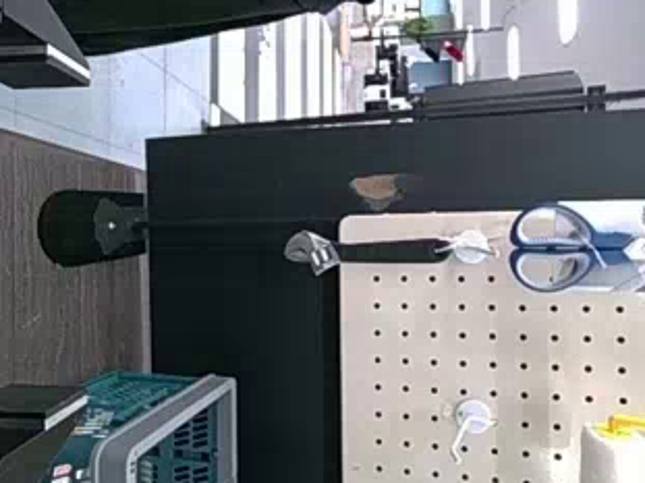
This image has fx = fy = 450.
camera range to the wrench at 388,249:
18.2 inches.
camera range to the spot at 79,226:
18.2 inches.
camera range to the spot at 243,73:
85.2 inches.
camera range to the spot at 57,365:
17.3 inches.
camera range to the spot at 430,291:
18.7 inches.
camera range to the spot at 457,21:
158.7 inches.
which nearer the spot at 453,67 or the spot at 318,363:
The spot at 318,363.
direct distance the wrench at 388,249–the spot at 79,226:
12.8 inches.
